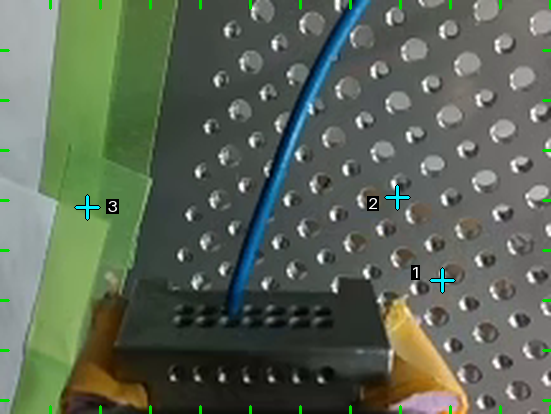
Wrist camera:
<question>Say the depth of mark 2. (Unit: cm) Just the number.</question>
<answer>30.6</answer>
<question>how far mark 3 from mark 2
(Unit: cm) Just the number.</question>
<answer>13.7</answer>
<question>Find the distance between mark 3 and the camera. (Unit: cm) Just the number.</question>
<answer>34.0</answer>
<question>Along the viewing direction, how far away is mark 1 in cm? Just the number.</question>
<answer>31.3</answer>
